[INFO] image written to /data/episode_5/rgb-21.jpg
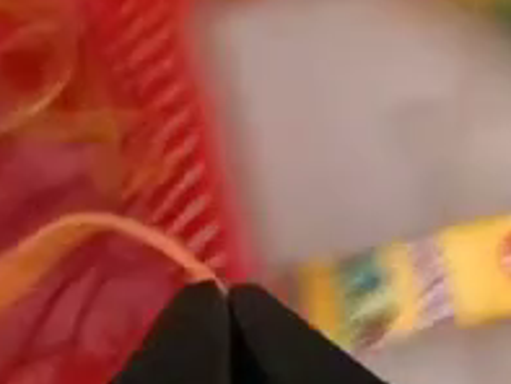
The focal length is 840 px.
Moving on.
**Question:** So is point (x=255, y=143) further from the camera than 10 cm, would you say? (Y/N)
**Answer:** Y.

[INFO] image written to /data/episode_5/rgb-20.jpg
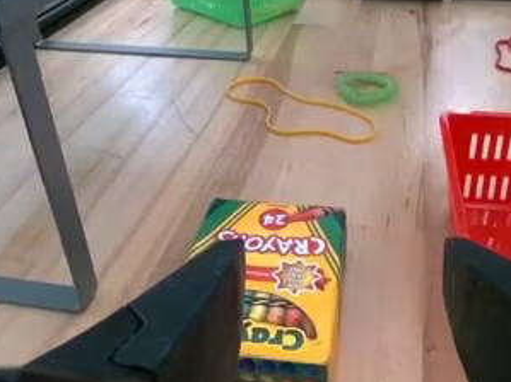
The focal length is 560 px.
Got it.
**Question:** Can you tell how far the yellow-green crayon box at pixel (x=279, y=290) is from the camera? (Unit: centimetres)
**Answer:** 24.6 cm.

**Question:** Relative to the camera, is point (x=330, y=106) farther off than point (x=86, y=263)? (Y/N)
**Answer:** Y.

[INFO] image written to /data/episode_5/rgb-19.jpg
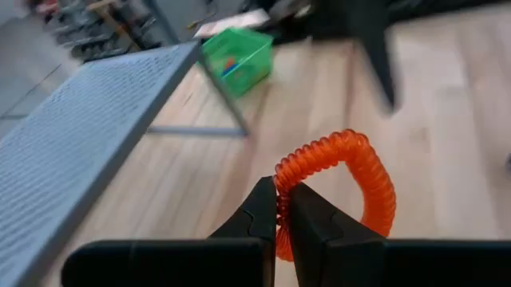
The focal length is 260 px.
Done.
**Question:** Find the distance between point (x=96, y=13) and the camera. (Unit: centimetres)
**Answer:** 229.6 cm.

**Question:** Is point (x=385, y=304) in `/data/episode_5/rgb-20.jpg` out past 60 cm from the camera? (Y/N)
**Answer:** N.

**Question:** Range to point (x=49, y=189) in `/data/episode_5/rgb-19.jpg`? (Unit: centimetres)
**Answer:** 20.8 cm.

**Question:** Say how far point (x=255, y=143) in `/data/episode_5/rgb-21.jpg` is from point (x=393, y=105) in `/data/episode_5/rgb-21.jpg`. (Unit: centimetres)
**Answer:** 4.4 cm.

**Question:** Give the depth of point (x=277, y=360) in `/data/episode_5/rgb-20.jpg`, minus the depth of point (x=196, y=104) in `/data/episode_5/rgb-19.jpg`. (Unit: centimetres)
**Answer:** -28.2 cm.

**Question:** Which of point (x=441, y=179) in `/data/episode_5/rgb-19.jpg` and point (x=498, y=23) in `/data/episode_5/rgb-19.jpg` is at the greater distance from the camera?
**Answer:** Point (x=498, y=23) in `/data/episode_5/rgb-19.jpg`.

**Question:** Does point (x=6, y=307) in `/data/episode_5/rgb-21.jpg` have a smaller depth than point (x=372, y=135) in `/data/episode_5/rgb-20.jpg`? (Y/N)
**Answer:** Y.

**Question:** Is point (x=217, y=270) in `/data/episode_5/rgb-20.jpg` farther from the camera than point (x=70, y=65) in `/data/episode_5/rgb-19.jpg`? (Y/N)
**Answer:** N.

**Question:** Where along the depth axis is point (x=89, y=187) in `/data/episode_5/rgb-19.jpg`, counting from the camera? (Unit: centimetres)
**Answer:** 19.3 cm.

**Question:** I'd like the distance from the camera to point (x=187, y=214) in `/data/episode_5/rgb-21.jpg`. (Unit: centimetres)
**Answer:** 19.8 cm.

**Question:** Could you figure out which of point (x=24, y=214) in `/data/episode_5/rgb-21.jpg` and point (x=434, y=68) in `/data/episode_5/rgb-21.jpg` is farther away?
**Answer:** Point (x=434, y=68) in `/data/episode_5/rgb-21.jpg`.

